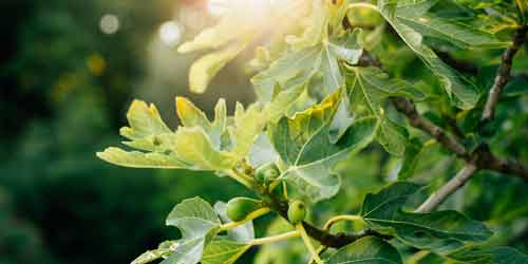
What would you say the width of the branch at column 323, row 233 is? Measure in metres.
0.011
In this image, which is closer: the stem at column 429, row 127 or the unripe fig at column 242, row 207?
unripe fig
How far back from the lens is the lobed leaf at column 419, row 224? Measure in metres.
0.862
